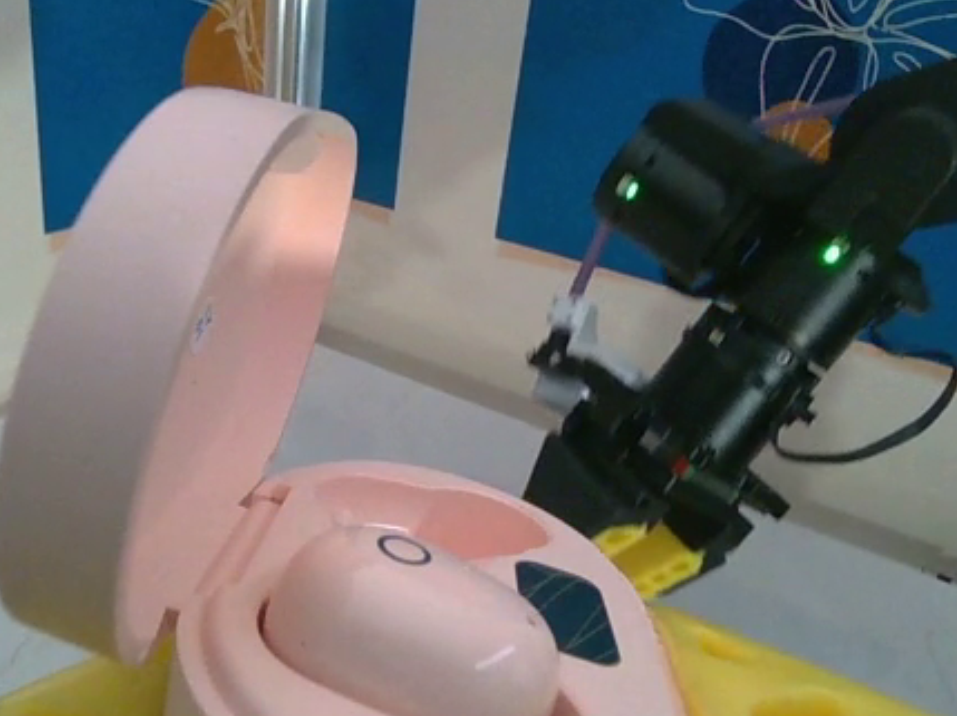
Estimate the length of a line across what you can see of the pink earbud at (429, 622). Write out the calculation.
True size ≈ 1.4 cm
Endpoints: (380, 710), (463, 562)
Size in the image = √((463 − 380)² + (710 − 562)²) = 170 px
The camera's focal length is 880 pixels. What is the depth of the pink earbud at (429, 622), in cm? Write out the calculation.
Depth = focal length × true size / size in the image = 880 × 1.4 / 170 = 7.2 cm
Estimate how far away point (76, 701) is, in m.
0.07
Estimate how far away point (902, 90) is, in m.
0.31
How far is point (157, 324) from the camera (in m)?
0.07
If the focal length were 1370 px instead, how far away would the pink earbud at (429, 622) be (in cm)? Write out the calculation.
Depth = focal length × true size / size in the image = 1370 × 1.4 / 170 = 11.3 cm
